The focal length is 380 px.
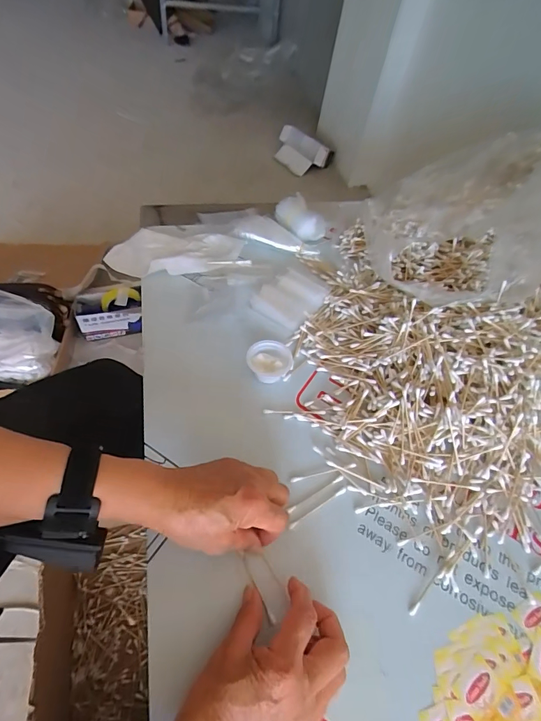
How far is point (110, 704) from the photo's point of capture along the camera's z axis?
1.965 feet

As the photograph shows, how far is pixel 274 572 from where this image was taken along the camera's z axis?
0.34 meters

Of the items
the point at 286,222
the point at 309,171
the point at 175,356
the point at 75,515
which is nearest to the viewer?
the point at 75,515

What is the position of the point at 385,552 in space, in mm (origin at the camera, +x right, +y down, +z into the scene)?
(111, 186, 367)

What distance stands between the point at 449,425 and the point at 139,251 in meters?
0.48

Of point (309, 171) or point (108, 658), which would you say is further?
point (309, 171)

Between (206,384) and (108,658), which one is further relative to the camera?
(108,658)

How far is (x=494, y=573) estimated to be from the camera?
0.36 meters

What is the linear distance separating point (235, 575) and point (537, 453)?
0.35 m

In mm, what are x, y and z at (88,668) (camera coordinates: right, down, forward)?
(-296, 500, 617)

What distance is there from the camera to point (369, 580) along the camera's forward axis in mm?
354

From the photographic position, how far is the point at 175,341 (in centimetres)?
49.9

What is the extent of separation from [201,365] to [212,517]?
223 millimetres

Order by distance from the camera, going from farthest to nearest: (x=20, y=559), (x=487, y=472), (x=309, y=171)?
(x=309, y=171), (x=20, y=559), (x=487, y=472)

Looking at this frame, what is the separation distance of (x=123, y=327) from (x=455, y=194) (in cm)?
82.1

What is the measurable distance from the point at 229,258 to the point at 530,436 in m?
0.45

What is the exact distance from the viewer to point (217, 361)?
48.6 cm

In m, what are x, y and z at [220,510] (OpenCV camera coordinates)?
(-0.040, 0.119, 0.300)

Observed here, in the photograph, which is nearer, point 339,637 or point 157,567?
point 339,637

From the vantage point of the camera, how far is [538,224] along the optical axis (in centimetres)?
54.0

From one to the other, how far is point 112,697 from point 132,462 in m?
0.55

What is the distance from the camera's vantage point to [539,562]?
0.37m

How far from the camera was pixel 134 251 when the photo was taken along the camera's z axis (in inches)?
22.26
